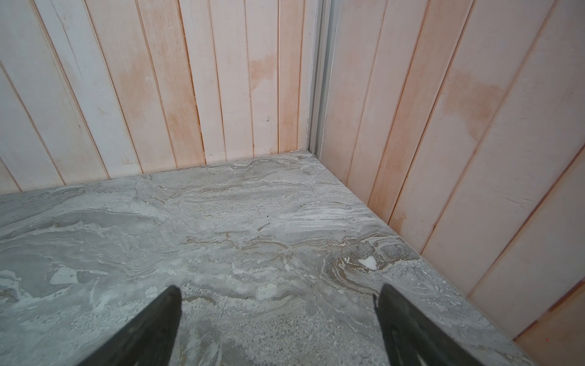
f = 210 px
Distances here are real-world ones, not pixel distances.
Pixel (44, 124) lies at a distance from pixel (456, 84) of about 64.7 cm.
Along the camera's viewing axis, pixel (103, 174) is 43.2 cm out.
Looking at pixel (113, 149) and pixel (134, 267), the camera sits closer to pixel (134, 267).
The estimated depth of pixel (44, 124) from the camera is 36.6 cm.
Pixel (456, 84) appears at a camera distance of 24.5 cm.
